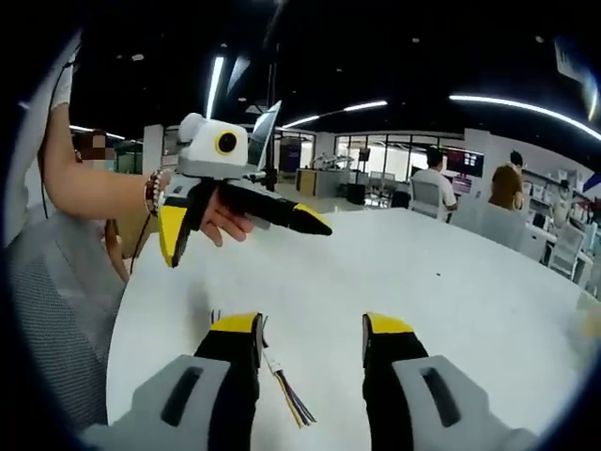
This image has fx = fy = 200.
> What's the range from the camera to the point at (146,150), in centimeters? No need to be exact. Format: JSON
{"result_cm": 413}
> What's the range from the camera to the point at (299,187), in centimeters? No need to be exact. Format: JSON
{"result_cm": 551}
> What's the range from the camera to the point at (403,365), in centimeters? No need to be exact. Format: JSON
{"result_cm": 5}
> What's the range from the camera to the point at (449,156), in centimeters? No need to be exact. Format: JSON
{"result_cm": 241}
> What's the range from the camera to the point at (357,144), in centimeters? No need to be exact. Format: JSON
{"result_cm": 560}
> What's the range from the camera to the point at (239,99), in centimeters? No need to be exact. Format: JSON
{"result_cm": 390}
